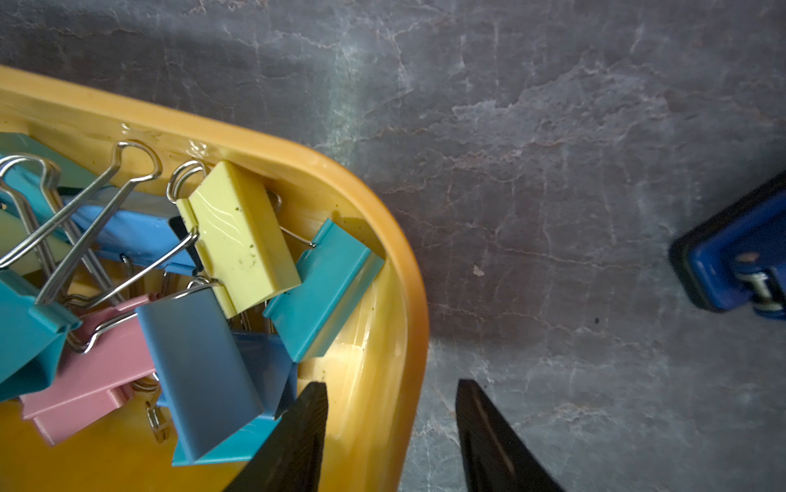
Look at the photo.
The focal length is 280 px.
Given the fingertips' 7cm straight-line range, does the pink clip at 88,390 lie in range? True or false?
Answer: false
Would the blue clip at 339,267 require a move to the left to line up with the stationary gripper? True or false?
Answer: false
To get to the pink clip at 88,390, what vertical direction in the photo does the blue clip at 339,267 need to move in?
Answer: down
